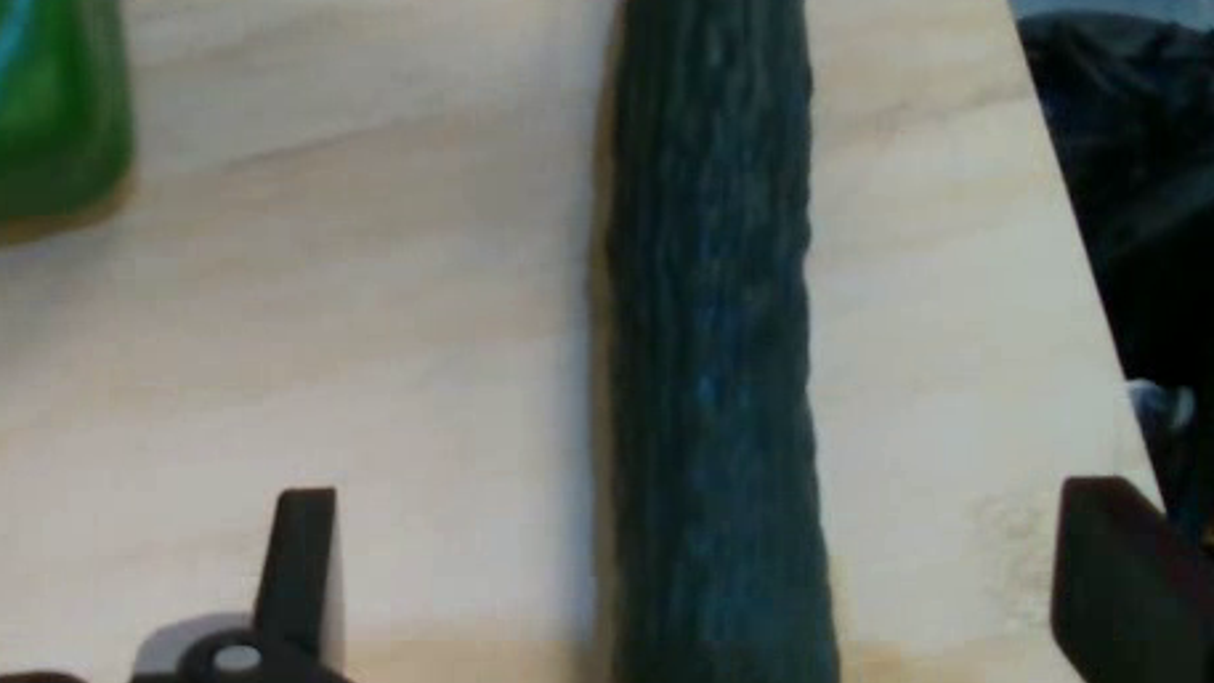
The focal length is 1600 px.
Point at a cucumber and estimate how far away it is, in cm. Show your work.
Pixel: (723, 615)
Opposite edges: (610, 210), (807, 204)
Apparent size = √((807 − 610)² + (210 − 204)²) = 197 px
Real size ≈ 3.8 cm
Distance from the camera = focal length × real size / apparent size = 1600 × 3.8 / 197 = 30.9 cm
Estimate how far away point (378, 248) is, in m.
0.331
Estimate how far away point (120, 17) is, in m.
0.338
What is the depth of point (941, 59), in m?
0.331
